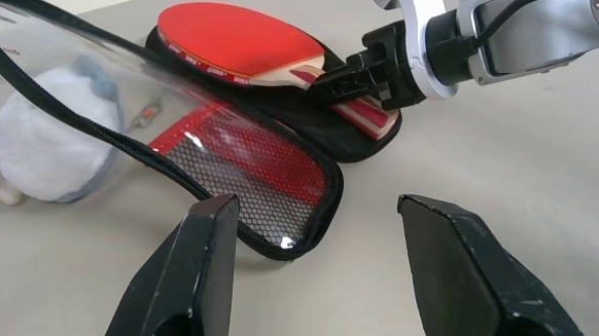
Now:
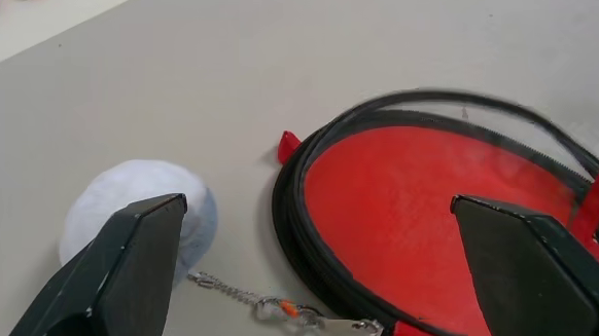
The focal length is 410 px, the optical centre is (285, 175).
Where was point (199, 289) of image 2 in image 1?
hidden
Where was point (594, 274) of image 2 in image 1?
on the gripper
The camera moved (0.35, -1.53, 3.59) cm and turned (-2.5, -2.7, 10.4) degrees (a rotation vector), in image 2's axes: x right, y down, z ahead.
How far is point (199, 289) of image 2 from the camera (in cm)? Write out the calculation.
Match in image 1: hidden, so can't triangulate
Estimated depth ≈ 20.2 cm
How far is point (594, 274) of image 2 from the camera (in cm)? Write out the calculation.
Match in image 1: it moves with the camera, so can't triangulate
Estimated depth ≈ 6.3 cm
